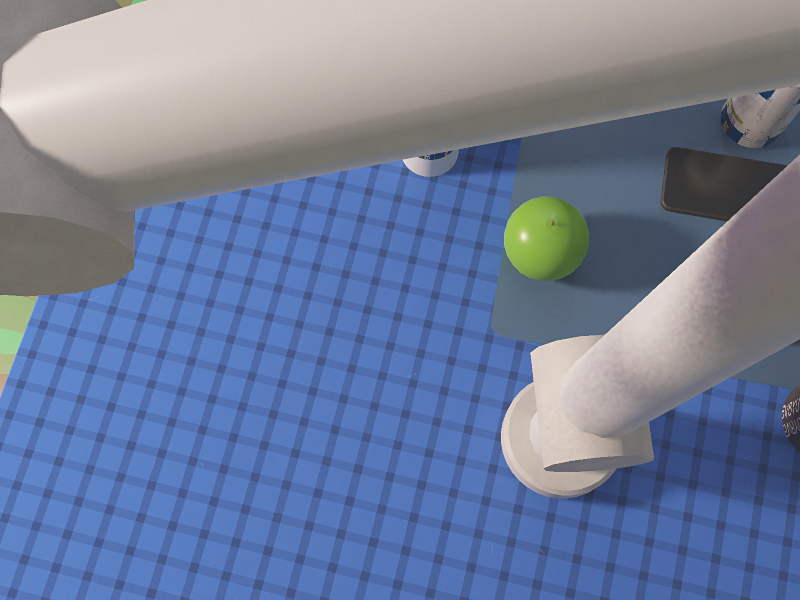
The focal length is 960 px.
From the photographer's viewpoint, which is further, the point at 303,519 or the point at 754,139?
the point at 754,139

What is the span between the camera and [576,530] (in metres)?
0.884

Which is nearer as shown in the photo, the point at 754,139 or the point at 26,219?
the point at 26,219

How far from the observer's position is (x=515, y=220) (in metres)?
0.910

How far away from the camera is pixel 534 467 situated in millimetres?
867

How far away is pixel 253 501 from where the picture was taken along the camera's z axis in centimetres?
89.4

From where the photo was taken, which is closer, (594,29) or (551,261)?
(594,29)

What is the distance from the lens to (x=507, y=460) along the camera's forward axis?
0.889 meters

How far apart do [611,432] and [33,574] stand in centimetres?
54.5

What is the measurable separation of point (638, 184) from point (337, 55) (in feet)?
2.552

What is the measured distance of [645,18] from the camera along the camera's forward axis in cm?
22.3

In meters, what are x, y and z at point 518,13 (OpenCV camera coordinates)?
(0.029, -0.069, 0.233)

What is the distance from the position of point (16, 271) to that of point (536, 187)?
2.314 ft

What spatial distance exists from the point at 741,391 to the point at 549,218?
251 millimetres

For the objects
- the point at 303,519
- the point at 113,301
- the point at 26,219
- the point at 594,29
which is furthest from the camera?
the point at 113,301

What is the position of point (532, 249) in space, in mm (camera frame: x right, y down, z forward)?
(123, -47, 895)

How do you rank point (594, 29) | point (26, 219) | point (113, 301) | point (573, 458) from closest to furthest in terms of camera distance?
point (594, 29) → point (26, 219) → point (573, 458) → point (113, 301)

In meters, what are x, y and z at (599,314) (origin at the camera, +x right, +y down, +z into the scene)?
(0.196, 0.014, 0.944)

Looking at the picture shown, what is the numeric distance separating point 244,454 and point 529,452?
0.874 feet

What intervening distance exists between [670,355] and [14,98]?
35.5cm

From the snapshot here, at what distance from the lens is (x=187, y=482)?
90.0cm

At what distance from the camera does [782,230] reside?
15.02 inches

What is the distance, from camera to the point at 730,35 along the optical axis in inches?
8.66
